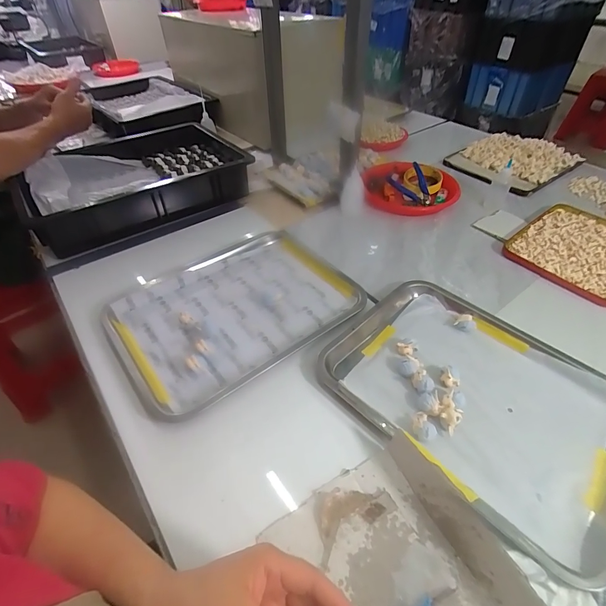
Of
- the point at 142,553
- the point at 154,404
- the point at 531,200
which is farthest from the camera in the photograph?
the point at 531,200

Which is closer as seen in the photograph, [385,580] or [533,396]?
[385,580]

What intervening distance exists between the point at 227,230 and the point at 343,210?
249 mm

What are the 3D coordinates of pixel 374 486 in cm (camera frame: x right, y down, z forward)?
(7.6, 19.6, 37.9)

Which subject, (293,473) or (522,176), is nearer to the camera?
(293,473)

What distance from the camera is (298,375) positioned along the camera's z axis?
0.470 metres

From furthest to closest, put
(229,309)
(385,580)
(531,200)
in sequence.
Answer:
(531,200)
(229,309)
(385,580)

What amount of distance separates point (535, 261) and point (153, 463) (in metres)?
0.688

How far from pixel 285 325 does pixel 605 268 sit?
57.6 centimetres

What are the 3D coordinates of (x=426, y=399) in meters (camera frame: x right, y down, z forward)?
(0.152, 0.118, 0.434)

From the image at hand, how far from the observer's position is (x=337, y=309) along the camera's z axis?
0.556m

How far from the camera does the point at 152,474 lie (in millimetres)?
389

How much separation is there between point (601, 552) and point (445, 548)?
0.140 metres

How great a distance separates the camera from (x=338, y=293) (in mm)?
583

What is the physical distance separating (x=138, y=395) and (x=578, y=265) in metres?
0.745

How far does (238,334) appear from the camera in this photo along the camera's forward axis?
0.531 m

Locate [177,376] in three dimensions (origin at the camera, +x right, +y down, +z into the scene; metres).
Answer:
(-0.169, 0.099, 0.477)

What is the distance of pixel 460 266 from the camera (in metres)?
0.648

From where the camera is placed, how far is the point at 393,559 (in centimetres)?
33.1

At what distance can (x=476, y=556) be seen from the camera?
1.042ft

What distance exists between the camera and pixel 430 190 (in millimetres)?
816

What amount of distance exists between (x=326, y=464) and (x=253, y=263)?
37.9 centimetres

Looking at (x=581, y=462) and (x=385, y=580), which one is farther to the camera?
(x=581, y=462)
